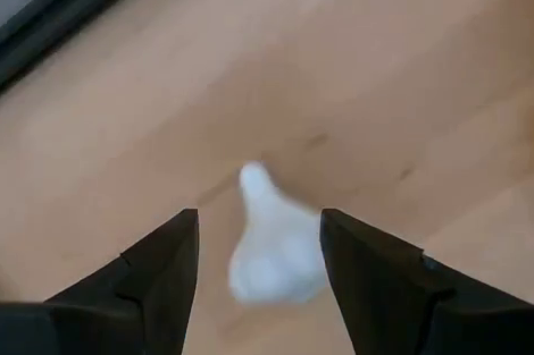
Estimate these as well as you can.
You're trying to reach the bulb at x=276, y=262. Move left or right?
Right.

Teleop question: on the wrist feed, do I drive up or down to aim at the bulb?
Down.

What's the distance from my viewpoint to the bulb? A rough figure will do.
0.17 metres.

